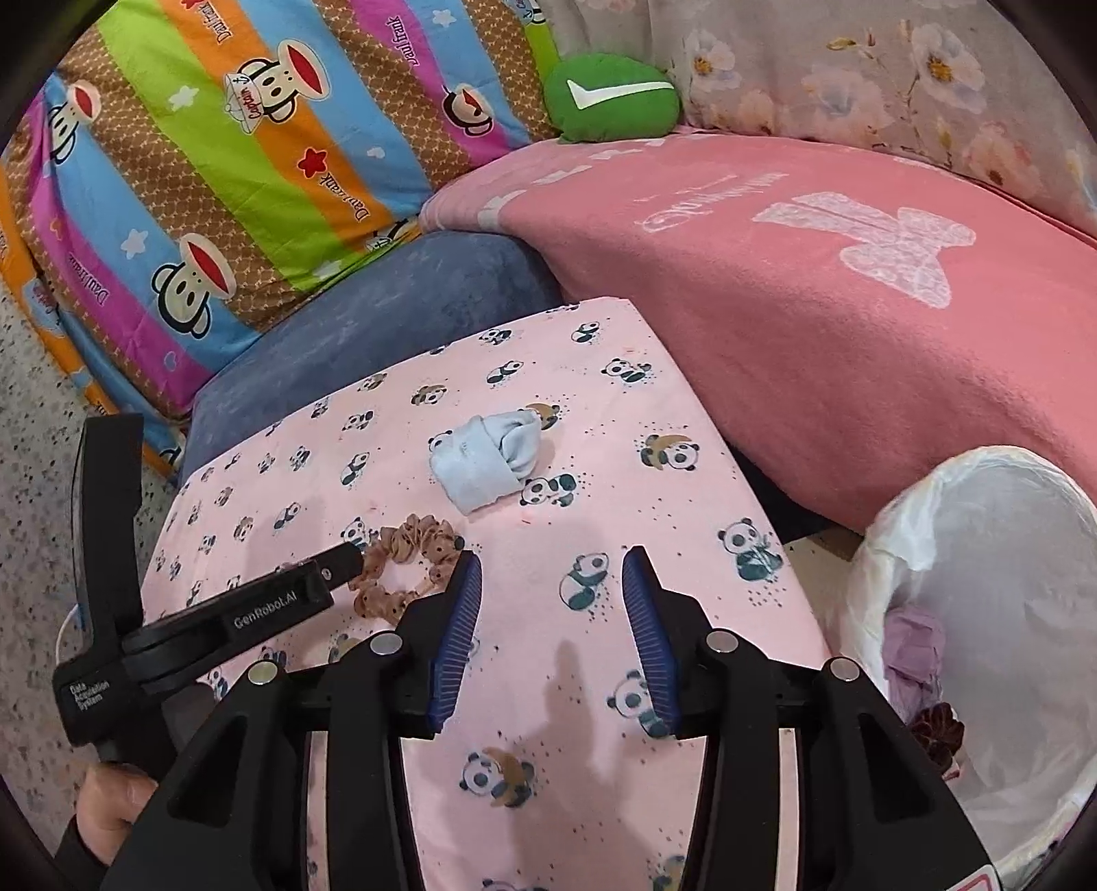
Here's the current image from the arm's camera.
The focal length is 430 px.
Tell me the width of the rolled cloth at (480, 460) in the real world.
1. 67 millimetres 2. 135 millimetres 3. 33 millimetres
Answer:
1
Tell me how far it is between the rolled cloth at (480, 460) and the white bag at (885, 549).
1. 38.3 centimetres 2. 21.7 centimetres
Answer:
2
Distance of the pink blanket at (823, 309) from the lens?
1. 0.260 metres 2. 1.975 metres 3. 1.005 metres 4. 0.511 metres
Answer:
1
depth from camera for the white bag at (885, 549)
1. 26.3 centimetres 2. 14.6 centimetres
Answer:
2
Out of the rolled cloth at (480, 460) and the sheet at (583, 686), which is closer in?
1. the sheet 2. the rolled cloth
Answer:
1
